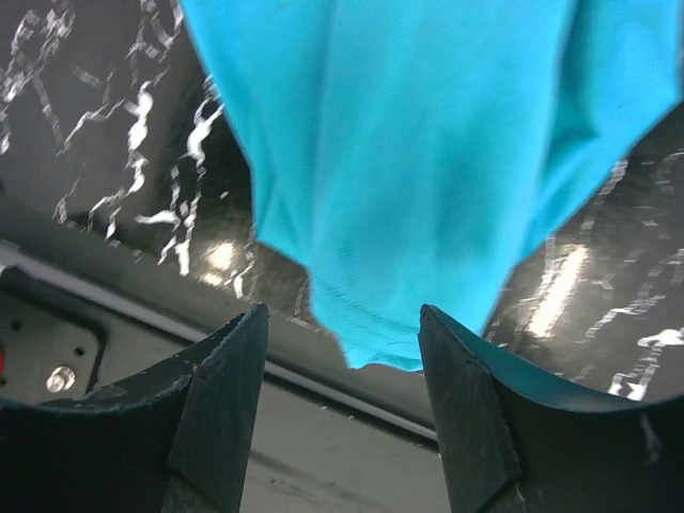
(1) What distance is the spot at (249, 316) from the camera at in cm? Roughly is fine.
Solution: ~13 cm
(2) Where along the depth axis is the spot at (25, 221), counting from the camera in cm? Roughly is fine.
Solution: ~25 cm
(3) Looking at this photo, is the spot at (109, 164) or the spot at (560, 88) farther from where the picture was taken?
Solution: The spot at (109, 164)
(4) How much further from the lens than the spot at (310, 115) is the spot at (27, 377) in cm? Roughly is fine.
Solution: ~8 cm
